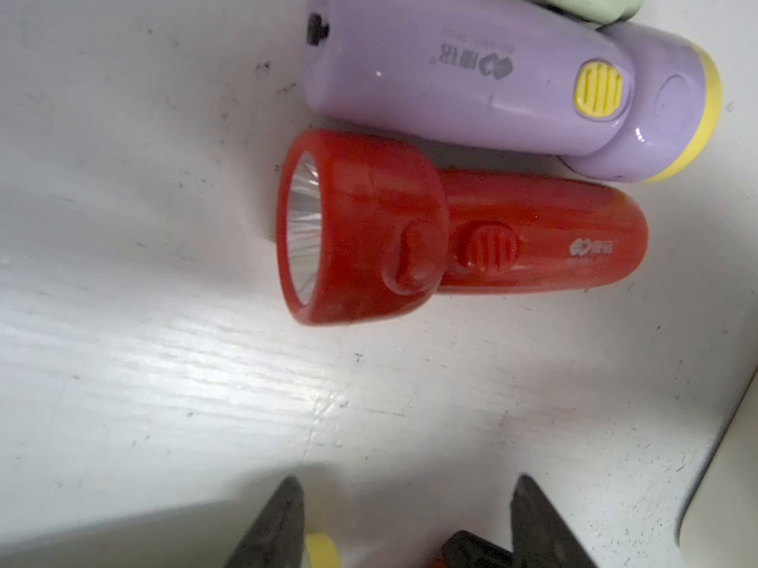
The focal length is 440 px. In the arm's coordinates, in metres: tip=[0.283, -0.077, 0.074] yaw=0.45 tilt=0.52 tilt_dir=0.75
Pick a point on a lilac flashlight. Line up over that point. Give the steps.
Lilac flashlight: pixel (435, 57)
Where the gripper would land: (317, 354)
Offset right in the image ~ 0.020 m
Offset up in the image ~ 0.085 m
Image right, in the arm's axes = (cos(yaw), sin(yaw)) = (cos(0.45), sin(0.45)) = (0.900, 0.435)
Image up, in the arm's axes = (-sin(yaw), cos(yaw)) = (-0.435, 0.900)
Move = offset right * image right + offset up * image up = 0.020 * (0.900, 0.435) + 0.085 * (-0.435, 0.900) = (-0.019, 0.085) m
Target = tip + move = (0.283, -0.077) + (-0.019, 0.085) = (0.264, 0.008) m
Distance to move = sqrt((-0.019)**2 + 0.085**2) = 0.087 m
Already lined up (within 0.02 m)? 0.087 >= 0.02, so no
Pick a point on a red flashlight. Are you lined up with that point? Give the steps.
Red flashlight: pixel (391, 230)
Where the gripper would land: (317, 354)
Offset right in the image ~ 0.007 m
Offset up in the image ~ 0.051 m
Image right, in the arm's axes = (cos(yaw), sin(yaw)) = (cos(0.45), sin(0.45)) = (0.900, 0.435)
Image up, in the arm's axes = (-sin(yaw), cos(yaw)) = (-0.435, 0.900)
Move = offset right * image right + offset up * image up = 0.007 * (0.900, 0.435) + 0.051 * (-0.435, 0.900) = (-0.016, 0.049) m
Target = tip + move = (0.283, -0.077) + (-0.016, 0.049) = (0.267, -0.028) m
Distance to move = sqrt((-0.016)**2 + 0.049**2) = 0.052 m
Lined up (within 0.02 m)? 0.052 >= 0.02, so no
